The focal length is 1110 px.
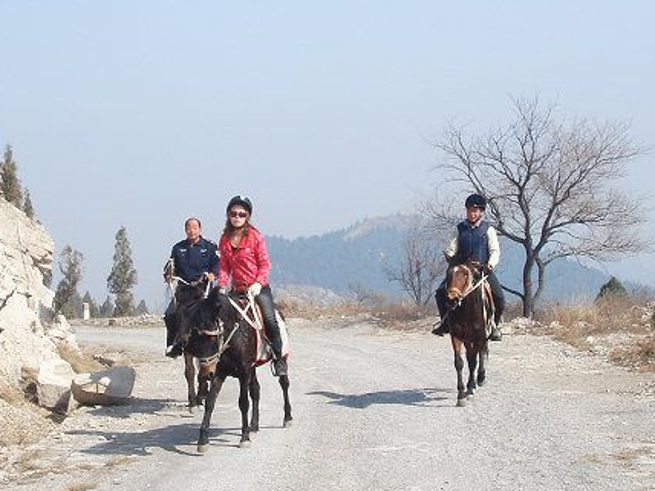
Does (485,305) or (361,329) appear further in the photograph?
(361,329)

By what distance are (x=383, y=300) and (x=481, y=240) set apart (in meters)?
22.0

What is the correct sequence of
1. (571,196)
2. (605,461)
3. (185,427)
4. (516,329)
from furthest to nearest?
1. (571,196)
2. (516,329)
3. (185,427)
4. (605,461)

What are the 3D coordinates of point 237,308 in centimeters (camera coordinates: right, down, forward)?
(-106, 74, 1327)

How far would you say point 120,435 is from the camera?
14.5 metres

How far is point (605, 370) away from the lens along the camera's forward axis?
20433 mm

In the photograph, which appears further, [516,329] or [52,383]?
[516,329]

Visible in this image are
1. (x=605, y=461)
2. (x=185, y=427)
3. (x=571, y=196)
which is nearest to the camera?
(x=605, y=461)

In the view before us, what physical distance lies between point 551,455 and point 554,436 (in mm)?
1124

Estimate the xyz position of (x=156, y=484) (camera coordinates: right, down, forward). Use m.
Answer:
(-1.78, 2.48, 11.71)

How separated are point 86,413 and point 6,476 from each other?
12.7ft

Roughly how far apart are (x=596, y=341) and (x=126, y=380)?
11891 mm

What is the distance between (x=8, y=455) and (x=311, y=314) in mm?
22406

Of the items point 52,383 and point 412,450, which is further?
point 52,383

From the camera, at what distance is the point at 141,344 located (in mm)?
26927

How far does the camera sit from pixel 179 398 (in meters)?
17.7

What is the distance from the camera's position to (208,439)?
45.5ft

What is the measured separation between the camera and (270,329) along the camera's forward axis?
1394 cm

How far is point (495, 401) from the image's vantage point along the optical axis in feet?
54.2

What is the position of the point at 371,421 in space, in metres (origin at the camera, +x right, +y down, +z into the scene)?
(0.57, 2.32, 14.93)

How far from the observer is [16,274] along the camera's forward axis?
18235 mm

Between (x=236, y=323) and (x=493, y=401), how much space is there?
5053 millimetres

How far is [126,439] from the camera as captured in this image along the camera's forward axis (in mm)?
14192
